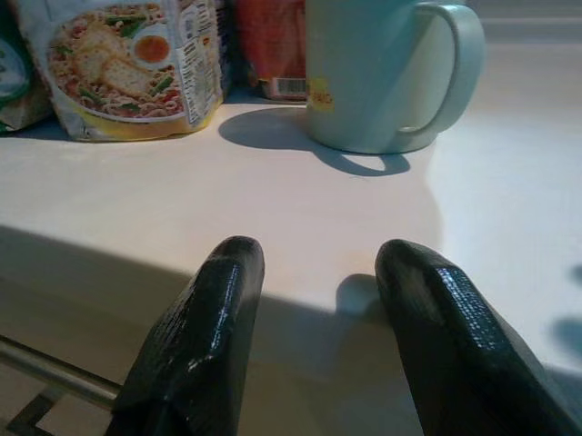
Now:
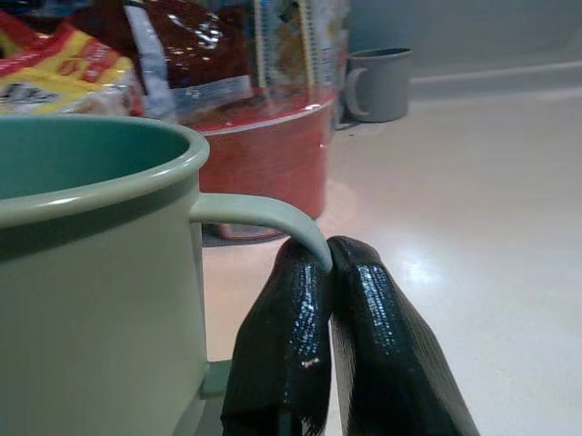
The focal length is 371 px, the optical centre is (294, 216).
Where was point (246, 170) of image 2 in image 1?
[303, 25]
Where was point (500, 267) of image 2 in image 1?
[517, 131]
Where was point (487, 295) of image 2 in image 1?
[502, 142]
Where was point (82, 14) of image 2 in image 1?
out of view
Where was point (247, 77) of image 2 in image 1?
out of view
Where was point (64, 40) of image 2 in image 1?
out of view
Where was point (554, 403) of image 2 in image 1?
[542, 187]
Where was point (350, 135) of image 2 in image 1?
hidden
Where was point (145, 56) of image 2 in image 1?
out of view
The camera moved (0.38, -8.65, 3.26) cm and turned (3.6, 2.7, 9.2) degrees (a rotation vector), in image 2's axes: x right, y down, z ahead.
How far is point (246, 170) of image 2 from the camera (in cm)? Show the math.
In image 1: (303, 25)
Lens distortion: small
Without the rotation = (303, 25) rotated by (-3.6, -2.7, -9.2) degrees = (258, 56)
Disparity in y = 56 - 170 = -114 px
Pixels from centre = 56 - 216 = -160 px
Depth = (focal length * move down - pixels from centre * move ahead) / disparity = (371 * (-8.65) - (-160) * 3.26) / (-114) = (-3209.15 - (-521.6)) / (-114) = -2687.55 / (-114) = 23.6 cm
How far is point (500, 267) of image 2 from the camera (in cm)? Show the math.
In image 1: (517, 131)
Lens distortion: small
Without the rotation = (517, 131) rotated by (-3.6, -2.7, -9.2) degrees = (477, 125)
Disparity in y = 125 - 267 = -142 px
Pixels from centre = 125 - 216 = -91 px
Depth = (focal length * move down - pixels from centre * move ahead) / disparity = (371 * (-8.65) - (-91) * 3.26) / (-142) = (-3209.15 - (-296.66)) / (-142) = -2912.49 / (-142) = 20.5 cm
